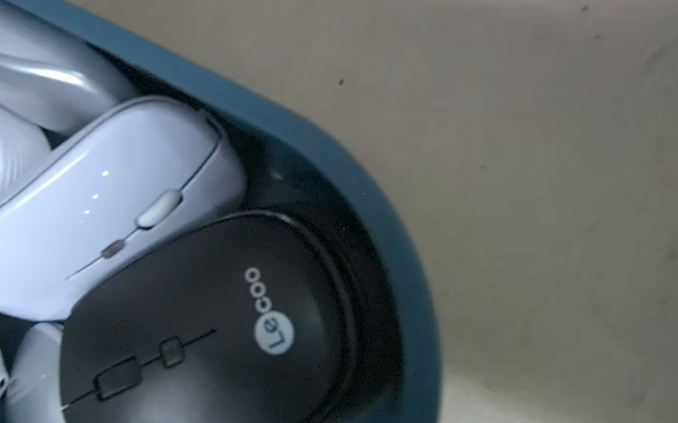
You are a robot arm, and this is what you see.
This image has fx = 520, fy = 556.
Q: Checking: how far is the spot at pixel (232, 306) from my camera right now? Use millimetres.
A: 126
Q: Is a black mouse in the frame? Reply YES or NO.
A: YES.
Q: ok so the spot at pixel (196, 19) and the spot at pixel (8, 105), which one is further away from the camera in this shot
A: spot at pixel (196, 19)
